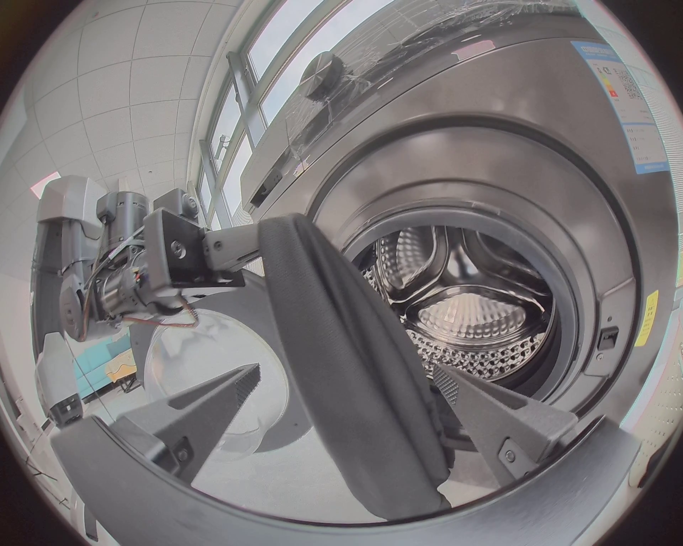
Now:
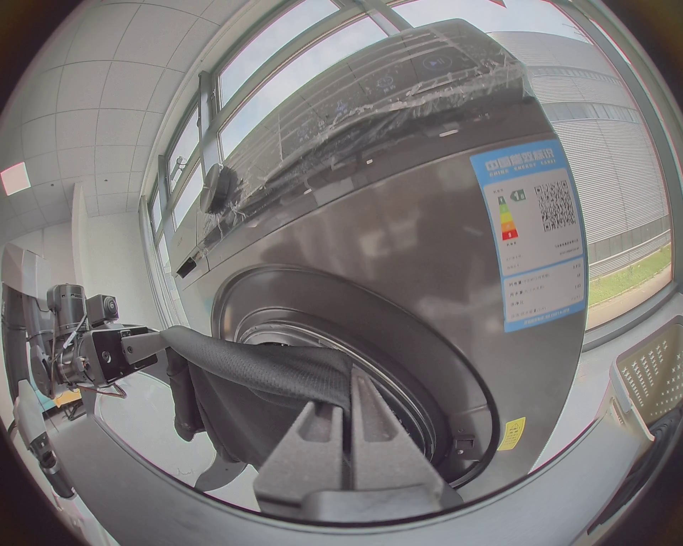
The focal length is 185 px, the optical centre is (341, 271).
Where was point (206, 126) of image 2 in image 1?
[245, 99]
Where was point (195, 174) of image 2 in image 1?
[242, 145]
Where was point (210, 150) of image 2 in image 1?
[254, 121]
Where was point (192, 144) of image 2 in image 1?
[233, 120]
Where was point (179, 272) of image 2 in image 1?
[254, 201]
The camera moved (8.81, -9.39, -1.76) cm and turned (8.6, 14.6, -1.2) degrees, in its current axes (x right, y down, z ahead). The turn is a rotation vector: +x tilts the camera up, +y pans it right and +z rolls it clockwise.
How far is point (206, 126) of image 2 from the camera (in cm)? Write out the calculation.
Match in image 1: (245, 99)
Lens distortion: too large to triangulate
Depth: about 108.7 cm
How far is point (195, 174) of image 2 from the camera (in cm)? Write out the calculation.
Match in image 1: (242, 145)
Lens distortion: too large to triangulate
Depth: about 140.3 cm
